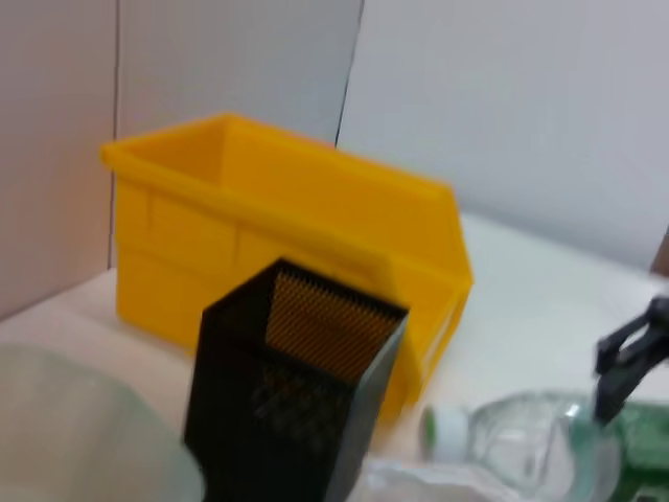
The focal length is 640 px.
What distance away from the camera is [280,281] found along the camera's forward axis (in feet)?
1.044

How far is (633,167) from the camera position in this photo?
702mm

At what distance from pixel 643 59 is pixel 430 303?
0.411 meters

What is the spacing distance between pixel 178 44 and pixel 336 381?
32.5cm

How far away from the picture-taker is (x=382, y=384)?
0.955ft

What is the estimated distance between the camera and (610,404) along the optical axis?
312mm

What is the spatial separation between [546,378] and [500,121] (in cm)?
35.8

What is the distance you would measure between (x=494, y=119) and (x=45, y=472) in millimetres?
606

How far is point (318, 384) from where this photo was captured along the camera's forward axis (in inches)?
9.67

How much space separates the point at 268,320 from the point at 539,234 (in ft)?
1.702

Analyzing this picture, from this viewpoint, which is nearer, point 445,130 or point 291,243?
point 291,243

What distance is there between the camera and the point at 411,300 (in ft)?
1.488

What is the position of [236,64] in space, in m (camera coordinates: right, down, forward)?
(-0.077, -0.163, 0.548)

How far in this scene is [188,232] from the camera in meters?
0.373

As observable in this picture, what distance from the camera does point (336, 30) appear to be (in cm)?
70.2

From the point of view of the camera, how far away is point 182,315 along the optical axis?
0.402 metres

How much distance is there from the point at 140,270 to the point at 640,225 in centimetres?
56.6

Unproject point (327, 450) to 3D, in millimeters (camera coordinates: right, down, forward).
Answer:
(0, 78, 255)

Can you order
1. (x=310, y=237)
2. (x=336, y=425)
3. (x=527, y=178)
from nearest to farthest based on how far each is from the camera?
(x=336, y=425) < (x=310, y=237) < (x=527, y=178)

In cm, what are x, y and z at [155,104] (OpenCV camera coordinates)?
(-12.6, -11.0, 47.0)

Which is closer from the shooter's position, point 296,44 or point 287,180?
point 287,180

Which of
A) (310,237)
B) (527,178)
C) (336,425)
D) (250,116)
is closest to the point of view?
(336,425)
